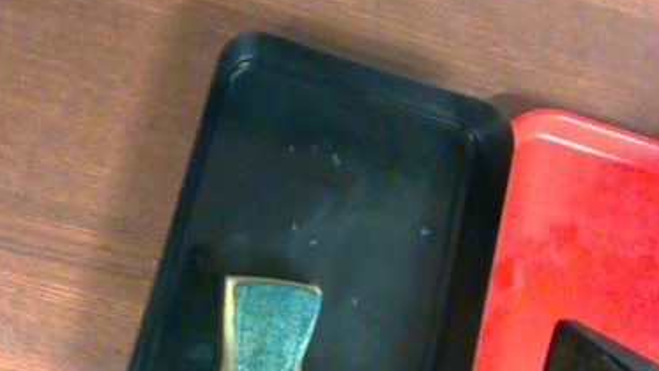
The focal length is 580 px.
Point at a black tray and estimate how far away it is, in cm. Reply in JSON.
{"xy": [343, 193], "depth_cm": 36.7}
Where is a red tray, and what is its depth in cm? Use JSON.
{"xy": [658, 239], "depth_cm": 39.3}
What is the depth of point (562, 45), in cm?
41.4
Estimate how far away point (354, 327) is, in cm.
35.3
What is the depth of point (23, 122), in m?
0.35
